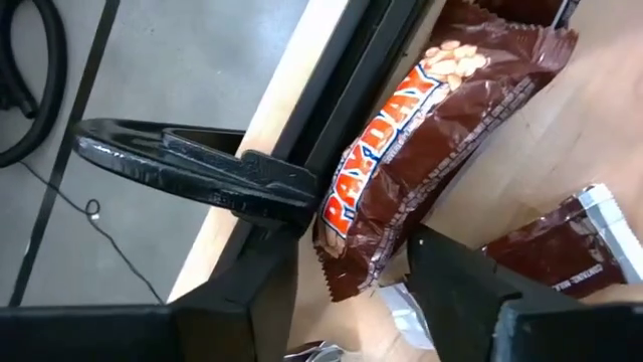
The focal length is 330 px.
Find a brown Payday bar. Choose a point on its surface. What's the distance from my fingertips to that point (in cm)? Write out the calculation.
Where the fingertips would meet: pixel (359, 235), depth ≈ 10.9 cm
Brown Payday bar: pixel (422, 151), depth ≈ 8.9 cm
Forward = object depth − fingertip depth = 8.9 − 10.9 = -2.0 cm
Right of the fingertips ≈ 1.5 cm
Down from the fingertips ≈ -2.6 cm
Total distance = √(forward² + right² + down²) = √((-2.0)² + 1.5² + (-2.6)²) = 3.6 cm
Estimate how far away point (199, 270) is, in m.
0.143
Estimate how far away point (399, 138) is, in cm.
9.1
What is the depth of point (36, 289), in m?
1.560
